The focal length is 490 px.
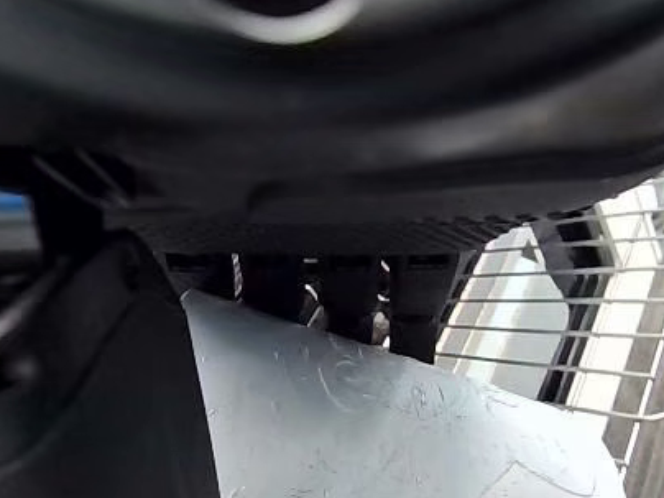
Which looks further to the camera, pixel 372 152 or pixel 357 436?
pixel 357 436

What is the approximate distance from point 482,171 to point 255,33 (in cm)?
3.0

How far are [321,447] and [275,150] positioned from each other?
0.071m

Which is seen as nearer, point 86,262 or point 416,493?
point 86,262

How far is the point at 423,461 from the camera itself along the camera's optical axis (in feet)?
0.352

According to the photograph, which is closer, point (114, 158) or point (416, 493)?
point (114, 158)

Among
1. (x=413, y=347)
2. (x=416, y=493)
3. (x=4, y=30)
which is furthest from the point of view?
(x=413, y=347)

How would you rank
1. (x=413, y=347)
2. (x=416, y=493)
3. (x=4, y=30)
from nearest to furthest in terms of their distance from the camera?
(x=4, y=30) → (x=416, y=493) → (x=413, y=347)

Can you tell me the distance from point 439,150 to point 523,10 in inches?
0.62

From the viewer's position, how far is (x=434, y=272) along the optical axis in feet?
0.409

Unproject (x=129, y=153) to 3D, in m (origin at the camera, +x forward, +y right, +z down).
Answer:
(0.055, -0.022, -0.010)

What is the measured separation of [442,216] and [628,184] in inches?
0.94

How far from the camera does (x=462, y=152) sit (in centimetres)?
5.8

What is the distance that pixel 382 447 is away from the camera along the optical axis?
0.348ft

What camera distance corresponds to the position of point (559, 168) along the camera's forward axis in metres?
0.061

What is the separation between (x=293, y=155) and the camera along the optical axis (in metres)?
0.058

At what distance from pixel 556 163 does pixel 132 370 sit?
55 millimetres

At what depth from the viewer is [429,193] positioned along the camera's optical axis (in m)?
0.064

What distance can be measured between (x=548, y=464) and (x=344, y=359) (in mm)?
57

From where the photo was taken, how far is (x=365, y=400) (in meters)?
0.110

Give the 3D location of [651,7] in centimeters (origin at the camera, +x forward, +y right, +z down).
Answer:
(4.8, 2.9, -2.2)

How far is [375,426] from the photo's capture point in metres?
0.107

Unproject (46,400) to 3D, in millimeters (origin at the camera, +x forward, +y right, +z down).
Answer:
(45, -26, 14)
